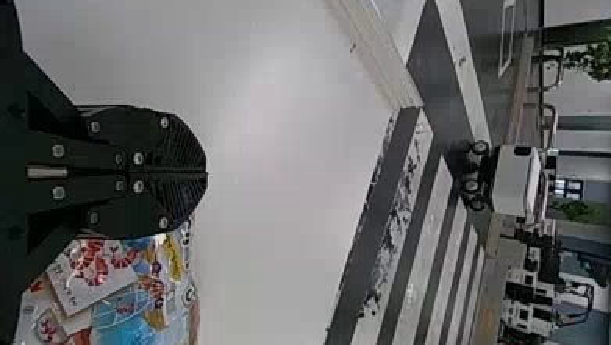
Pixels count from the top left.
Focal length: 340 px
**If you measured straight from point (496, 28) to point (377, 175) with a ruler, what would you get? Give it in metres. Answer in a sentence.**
The distance of point (496, 28) from point (377, 175) is about 3.90 meters.

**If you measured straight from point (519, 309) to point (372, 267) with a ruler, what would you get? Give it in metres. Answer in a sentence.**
The distance of point (519, 309) from point (372, 267) is about 6.92 meters.

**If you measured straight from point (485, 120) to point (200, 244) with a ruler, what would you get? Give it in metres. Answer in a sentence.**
The distance of point (485, 120) from point (200, 244) is about 5.09 meters.

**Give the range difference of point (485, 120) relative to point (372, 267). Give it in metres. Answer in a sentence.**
Along the depth axis, point (485, 120) lies beyond point (372, 267) by 2.36 meters.

